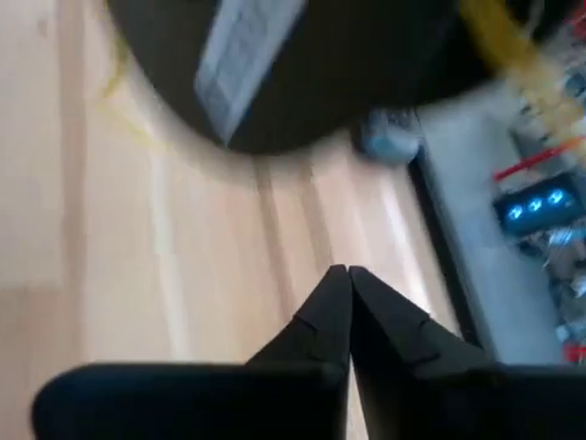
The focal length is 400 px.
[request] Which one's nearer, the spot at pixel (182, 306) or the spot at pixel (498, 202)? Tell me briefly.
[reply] The spot at pixel (182, 306), I think.
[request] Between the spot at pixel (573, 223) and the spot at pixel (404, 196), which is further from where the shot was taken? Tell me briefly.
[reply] The spot at pixel (573, 223) is deeper.
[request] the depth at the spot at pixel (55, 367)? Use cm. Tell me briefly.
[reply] Somewhere near 17 cm.
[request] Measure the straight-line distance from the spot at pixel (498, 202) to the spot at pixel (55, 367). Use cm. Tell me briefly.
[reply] Just about 288 cm.
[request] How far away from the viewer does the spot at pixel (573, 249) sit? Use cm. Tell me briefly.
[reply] 315 cm or so.
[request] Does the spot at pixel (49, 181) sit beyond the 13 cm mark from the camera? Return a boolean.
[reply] true
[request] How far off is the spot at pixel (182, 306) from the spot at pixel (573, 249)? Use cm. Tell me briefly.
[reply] My estimate is 379 cm.
